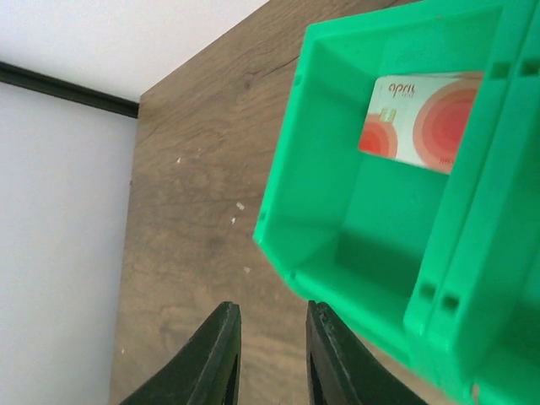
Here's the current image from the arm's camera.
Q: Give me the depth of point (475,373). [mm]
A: ~147 mm
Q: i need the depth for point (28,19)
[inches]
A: ~17.8 in
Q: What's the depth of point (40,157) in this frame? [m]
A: ~0.623 m
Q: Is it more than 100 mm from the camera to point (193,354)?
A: No
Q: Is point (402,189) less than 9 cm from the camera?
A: No
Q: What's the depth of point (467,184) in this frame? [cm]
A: ~12.6 cm
